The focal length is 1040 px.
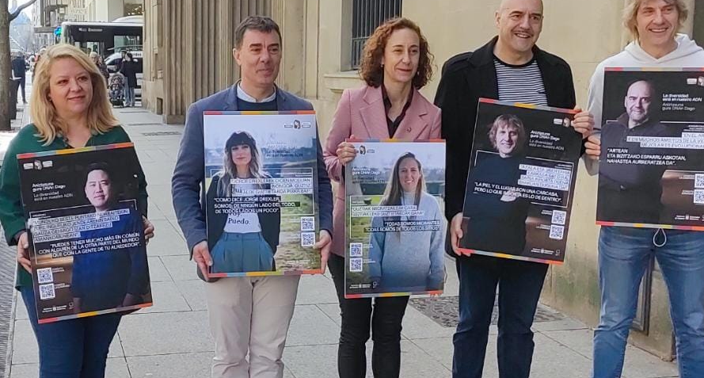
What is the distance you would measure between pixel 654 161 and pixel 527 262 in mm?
686

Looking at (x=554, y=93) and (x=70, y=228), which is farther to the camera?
(x=554, y=93)

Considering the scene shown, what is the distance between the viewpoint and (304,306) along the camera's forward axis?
7597 millimetres

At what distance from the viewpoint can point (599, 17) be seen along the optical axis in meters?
6.92

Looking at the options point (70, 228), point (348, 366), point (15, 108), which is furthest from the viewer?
point (15, 108)

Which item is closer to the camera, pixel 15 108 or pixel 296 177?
pixel 296 177

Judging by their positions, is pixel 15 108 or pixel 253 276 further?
pixel 15 108

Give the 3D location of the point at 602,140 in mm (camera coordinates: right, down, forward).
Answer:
(1074, -206, 4638)

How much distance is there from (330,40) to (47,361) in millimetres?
8925

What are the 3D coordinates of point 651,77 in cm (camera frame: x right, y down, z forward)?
(125, -47, 456)

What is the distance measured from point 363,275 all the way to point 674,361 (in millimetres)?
2766

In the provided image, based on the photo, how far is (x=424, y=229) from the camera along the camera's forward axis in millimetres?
4347

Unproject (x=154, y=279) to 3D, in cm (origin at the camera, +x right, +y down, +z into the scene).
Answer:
(-163, 75, 845)

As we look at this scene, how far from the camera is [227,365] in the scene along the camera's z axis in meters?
4.20

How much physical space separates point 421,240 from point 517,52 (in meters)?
0.91

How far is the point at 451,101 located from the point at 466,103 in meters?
0.06

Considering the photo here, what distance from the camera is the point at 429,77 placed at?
4460 mm

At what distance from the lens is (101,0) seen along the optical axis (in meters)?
64.0

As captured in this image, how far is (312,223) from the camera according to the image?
4126 millimetres

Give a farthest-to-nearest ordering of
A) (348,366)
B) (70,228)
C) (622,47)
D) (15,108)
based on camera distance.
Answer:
1. (15,108)
2. (622,47)
3. (348,366)
4. (70,228)

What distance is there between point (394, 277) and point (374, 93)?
77cm

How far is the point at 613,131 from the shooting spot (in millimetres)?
4625

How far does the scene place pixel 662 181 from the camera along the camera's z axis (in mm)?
4591
